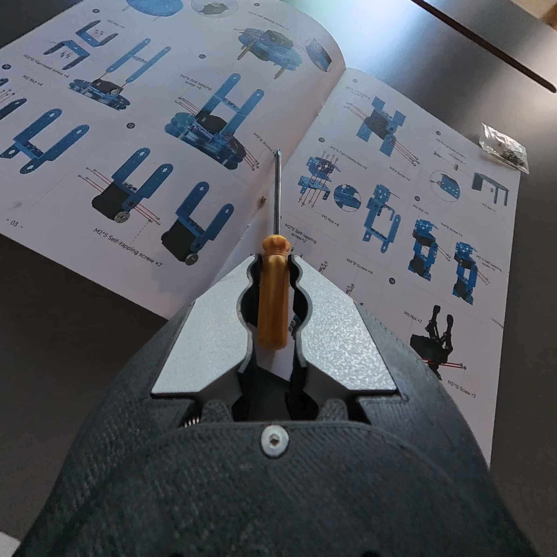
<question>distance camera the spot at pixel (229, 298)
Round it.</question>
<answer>Roughly 0.10 m</answer>
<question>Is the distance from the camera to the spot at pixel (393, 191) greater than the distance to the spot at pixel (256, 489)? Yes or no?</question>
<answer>Yes</answer>
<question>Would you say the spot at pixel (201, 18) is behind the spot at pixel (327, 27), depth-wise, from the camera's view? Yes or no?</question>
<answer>No</answer>
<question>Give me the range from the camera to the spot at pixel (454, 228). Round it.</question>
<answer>Roughly 0.20 m</answer>
